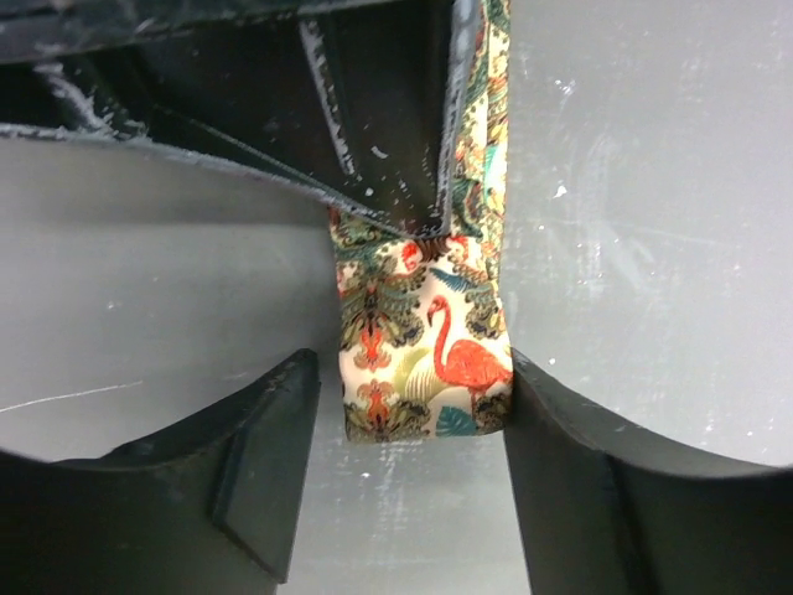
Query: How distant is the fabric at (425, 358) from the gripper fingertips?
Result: About 0.9 inches.
